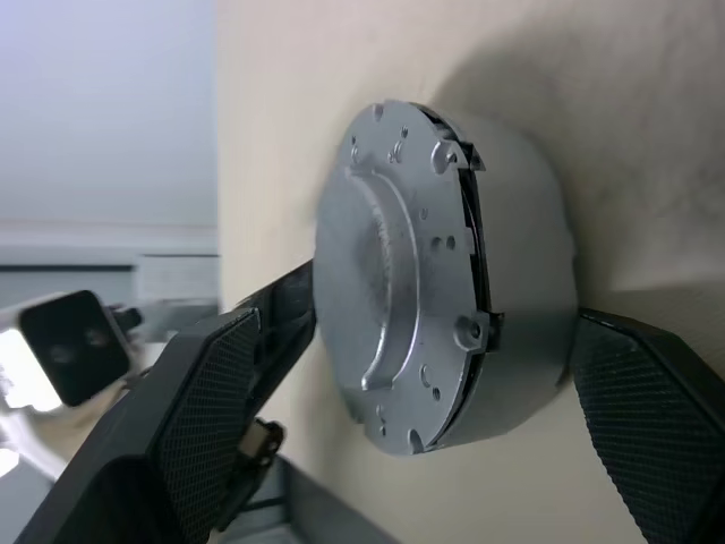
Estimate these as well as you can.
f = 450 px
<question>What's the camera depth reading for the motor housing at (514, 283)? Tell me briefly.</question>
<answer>The distance from the camera to the motor housing at (514, 283) is 80 mm.</answer>
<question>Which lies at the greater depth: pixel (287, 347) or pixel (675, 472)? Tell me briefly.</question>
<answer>Of pixel (287, 347) and pixel (675, 472), the one with the larger depth is pixel (287, 347).</answer>
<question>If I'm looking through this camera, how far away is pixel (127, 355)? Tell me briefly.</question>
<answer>The camera sees pixel (127, 355) at a depth of 177 mm.</answer>
